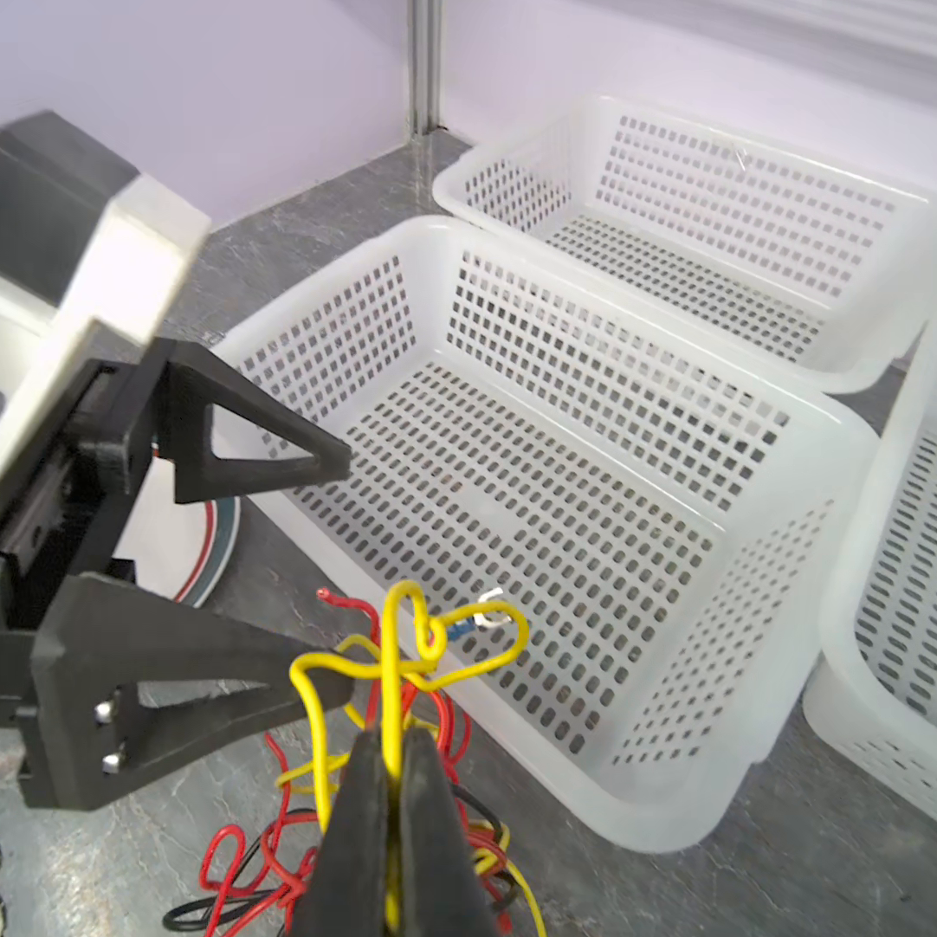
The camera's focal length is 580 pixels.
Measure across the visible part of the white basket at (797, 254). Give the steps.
Actual size ≈ 35.6 cm
Edge pixels: (474, 148), (929, 310)
Size in pixels = √((929 - 474)² + (310 - 148)²) = 483 px
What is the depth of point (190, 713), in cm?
16.8
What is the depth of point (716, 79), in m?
0.536
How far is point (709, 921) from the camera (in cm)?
27.8
